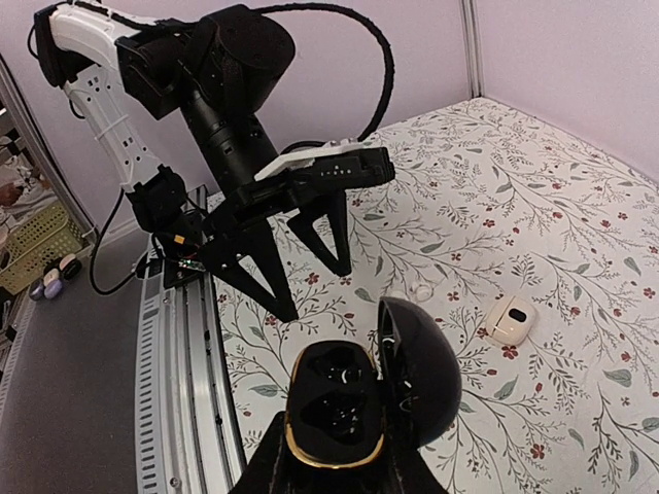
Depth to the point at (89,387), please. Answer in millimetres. Around 387 millimetres.
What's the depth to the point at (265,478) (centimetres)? Approximately 6.4 centimetres.
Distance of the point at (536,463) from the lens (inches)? The point at (536,463) sits about 8.6 inches away.
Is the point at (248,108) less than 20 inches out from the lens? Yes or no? Yes
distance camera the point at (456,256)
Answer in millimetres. 415 millimetres.
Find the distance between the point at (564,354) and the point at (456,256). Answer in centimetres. 17.9 centimetres
